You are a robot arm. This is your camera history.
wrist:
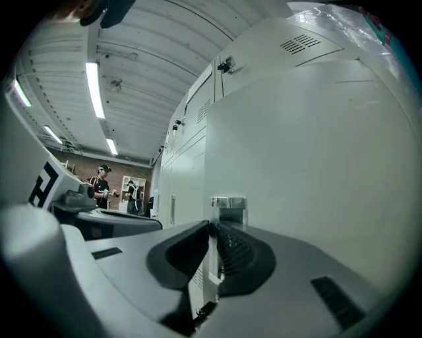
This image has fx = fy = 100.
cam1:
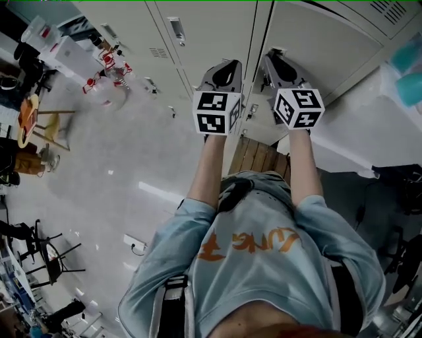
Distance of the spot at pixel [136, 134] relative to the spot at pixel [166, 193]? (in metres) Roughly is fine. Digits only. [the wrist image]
3.06
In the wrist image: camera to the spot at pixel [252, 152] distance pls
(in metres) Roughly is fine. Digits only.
0.12
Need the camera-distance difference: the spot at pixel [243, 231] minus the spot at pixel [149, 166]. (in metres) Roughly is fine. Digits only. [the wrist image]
-4.00
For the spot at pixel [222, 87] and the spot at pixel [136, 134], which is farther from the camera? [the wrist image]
spot at pixel [136, 134]
